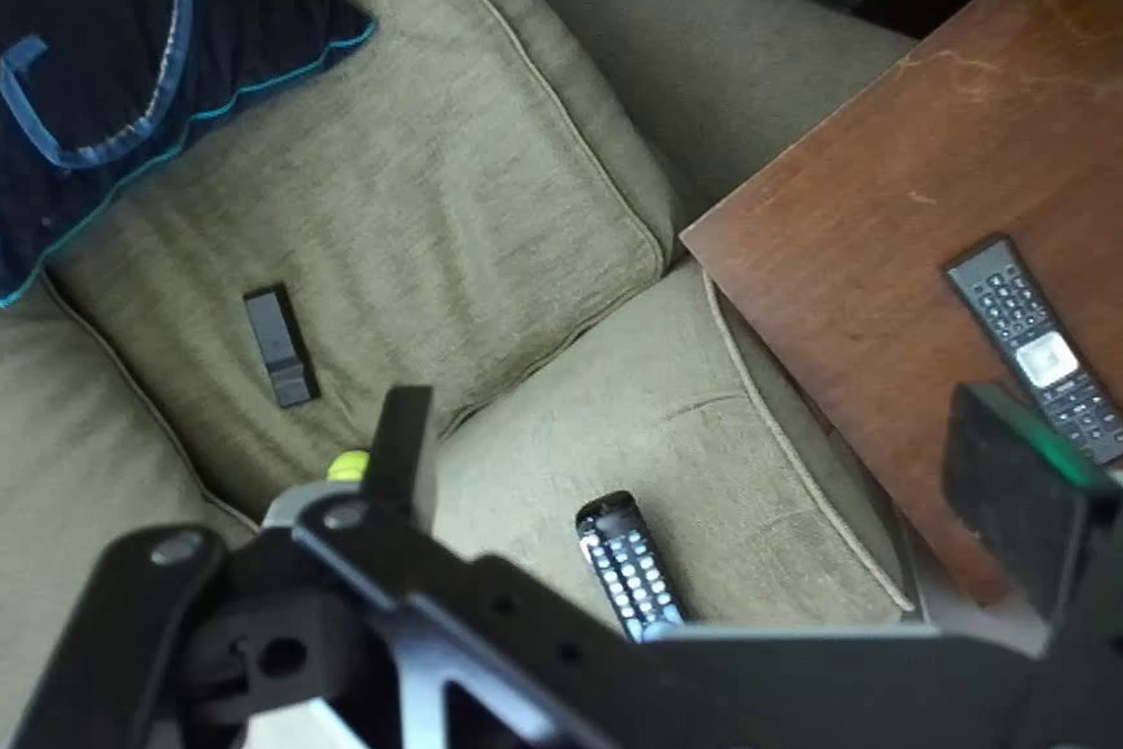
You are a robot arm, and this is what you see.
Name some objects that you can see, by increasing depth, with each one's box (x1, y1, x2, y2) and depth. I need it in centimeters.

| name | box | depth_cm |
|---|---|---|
| black remote control | [576, 491, 685, 642] | 67.5 |
| small black plastic device | [244, 284, 319, 408] | 103.1 |

